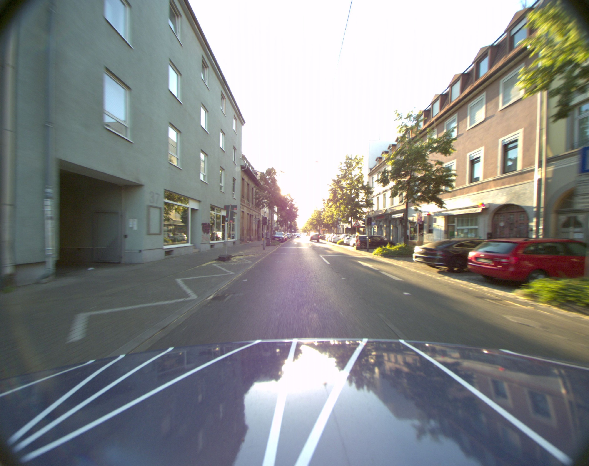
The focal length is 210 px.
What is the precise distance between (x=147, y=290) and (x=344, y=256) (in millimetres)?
11798

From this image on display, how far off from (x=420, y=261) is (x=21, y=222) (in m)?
12.8

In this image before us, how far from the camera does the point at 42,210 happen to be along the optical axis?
16.3 ft

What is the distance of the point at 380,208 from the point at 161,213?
30.0 meters

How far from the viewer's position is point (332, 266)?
10013 millimetres

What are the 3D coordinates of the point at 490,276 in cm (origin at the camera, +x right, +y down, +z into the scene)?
(604, 128, 642)

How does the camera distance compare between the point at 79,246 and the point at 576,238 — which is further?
the point at 576,238

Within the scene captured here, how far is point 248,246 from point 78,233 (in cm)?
1368

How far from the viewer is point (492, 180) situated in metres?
13.3

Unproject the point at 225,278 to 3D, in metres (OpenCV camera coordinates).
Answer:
(-2.61, 1.60, 7.71)

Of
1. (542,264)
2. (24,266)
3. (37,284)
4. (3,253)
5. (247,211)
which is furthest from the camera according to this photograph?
(247,211)

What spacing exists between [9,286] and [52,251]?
103 cm

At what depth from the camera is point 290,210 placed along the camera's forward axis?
48941 millimetres

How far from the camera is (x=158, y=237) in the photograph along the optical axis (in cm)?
928

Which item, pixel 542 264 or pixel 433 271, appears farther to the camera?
pixel 433 271

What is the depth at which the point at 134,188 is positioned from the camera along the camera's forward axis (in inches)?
325

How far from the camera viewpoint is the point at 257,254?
15.6m

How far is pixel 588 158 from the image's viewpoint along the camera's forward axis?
442 centimetres

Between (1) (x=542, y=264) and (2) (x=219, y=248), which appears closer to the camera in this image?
(1) (x=542, y=264)

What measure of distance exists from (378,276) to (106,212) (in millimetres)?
11052

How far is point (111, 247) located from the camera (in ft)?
26.6

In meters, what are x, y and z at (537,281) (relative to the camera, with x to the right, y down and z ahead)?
(6.90, 1.32, 5.91)

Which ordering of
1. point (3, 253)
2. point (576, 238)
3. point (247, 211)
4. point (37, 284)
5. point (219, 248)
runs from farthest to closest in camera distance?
point (247, 211), point (219, 248), point (576, 238), point (37, 284), point (3, 253)
